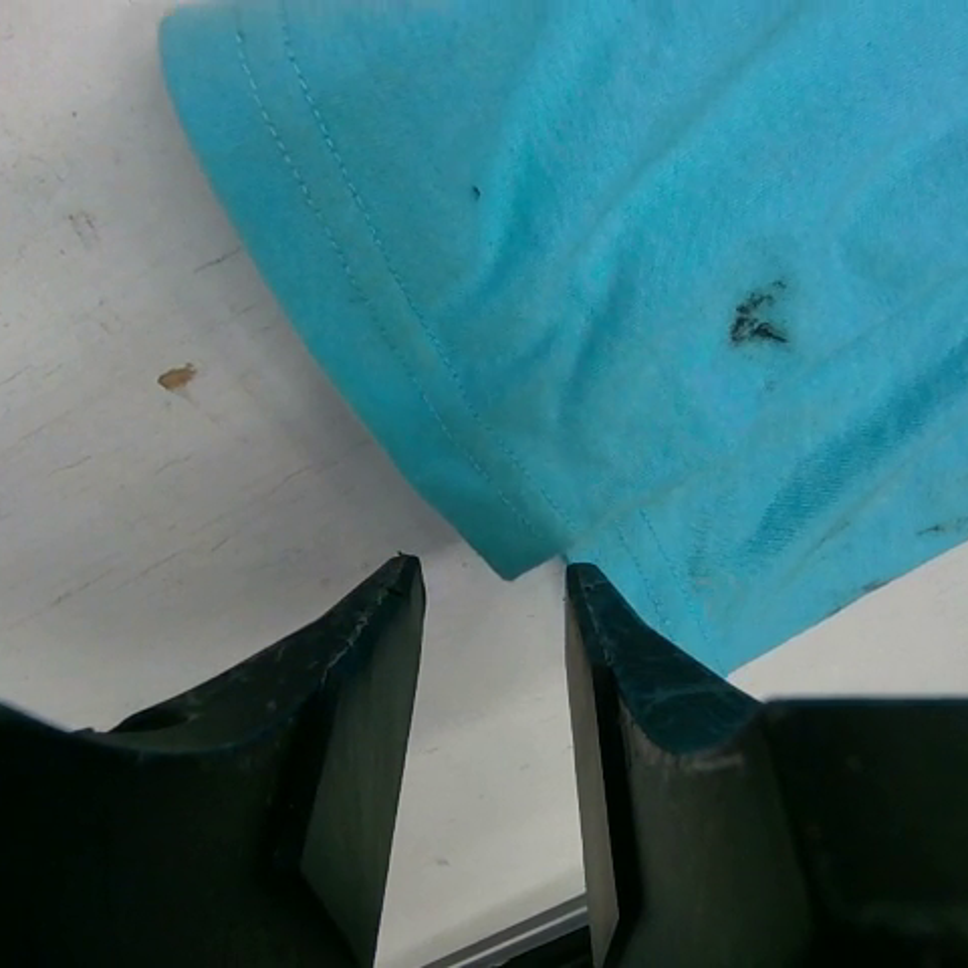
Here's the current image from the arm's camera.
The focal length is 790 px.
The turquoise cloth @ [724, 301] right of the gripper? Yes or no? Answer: yes
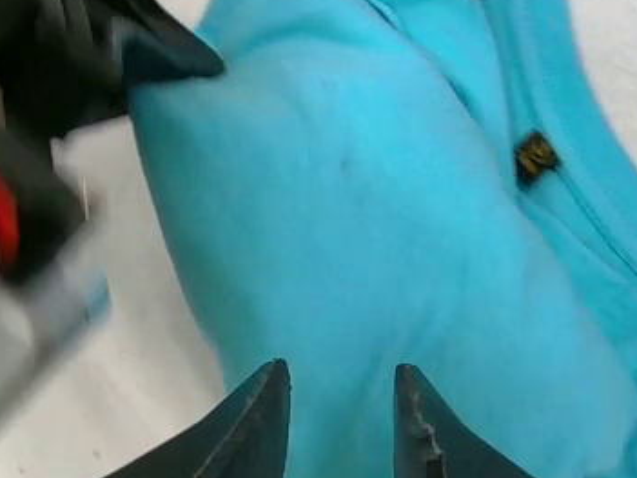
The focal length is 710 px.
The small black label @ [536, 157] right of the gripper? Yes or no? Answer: yes
